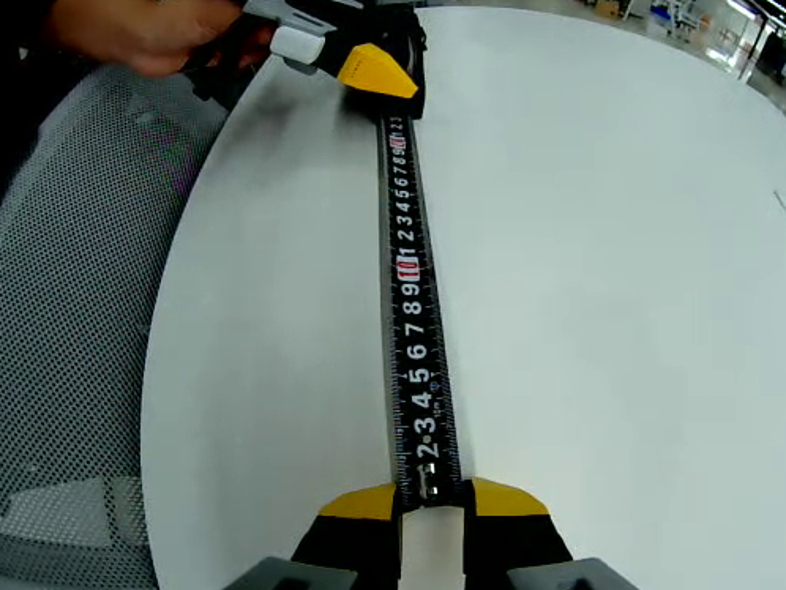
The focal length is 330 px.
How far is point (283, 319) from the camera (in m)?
0.152
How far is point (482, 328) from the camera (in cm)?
14.8
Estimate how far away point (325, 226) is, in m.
0.171
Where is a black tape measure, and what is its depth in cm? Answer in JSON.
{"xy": [425, 448], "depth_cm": 11.0}
